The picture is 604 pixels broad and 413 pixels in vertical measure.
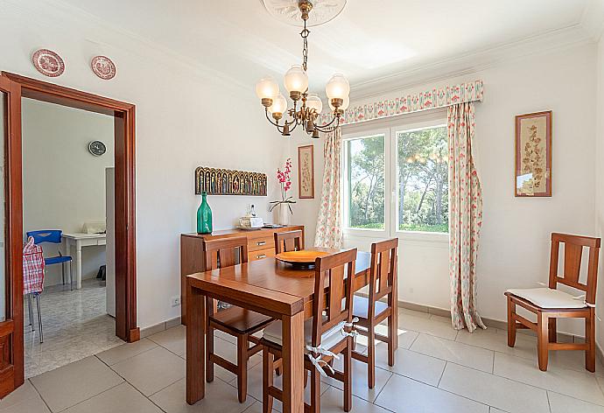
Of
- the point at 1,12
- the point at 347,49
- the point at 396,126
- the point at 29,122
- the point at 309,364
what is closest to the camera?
the point at 309,364

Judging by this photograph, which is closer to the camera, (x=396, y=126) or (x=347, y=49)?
(x=347, y=49)

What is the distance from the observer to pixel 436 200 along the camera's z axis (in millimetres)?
3523

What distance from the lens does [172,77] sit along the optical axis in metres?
3.19

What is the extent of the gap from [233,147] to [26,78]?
6.58 feet

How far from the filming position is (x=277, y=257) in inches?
98.1

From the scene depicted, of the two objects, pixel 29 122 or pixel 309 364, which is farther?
pixel 29 122

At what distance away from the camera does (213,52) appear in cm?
313

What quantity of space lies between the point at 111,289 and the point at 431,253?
3.51m

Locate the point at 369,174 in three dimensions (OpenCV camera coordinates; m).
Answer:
(0.86, -0.40, 4.03)

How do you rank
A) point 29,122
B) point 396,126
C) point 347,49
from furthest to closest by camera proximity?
point 29,122, point 396,126, point 347,49

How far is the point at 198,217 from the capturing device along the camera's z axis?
132 inches

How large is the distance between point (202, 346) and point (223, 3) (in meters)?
2.39

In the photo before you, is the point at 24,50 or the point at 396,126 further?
the point at 396,126

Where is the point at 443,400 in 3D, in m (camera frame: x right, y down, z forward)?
(0.90, 1.23, 2.02)

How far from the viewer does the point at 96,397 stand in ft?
6.75

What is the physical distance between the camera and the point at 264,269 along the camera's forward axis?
2252 mm

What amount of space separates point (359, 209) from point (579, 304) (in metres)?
2.31

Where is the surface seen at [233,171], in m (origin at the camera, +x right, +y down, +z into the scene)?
(-0.84, -0.42, 3.87)

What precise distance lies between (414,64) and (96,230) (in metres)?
5.06

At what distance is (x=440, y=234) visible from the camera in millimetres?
3480

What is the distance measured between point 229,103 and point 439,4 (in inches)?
95.7

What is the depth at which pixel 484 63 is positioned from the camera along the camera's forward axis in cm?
312
